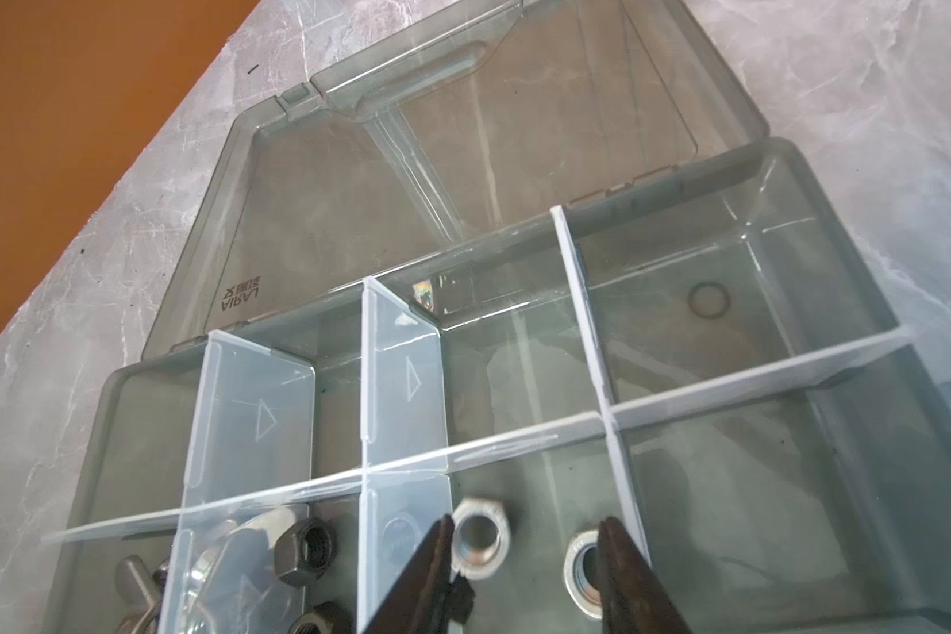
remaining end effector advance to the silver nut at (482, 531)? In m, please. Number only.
0.04
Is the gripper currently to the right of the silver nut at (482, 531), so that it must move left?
Yep
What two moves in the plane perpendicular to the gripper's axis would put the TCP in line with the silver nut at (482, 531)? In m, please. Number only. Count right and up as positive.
(-0.02, -0.05)
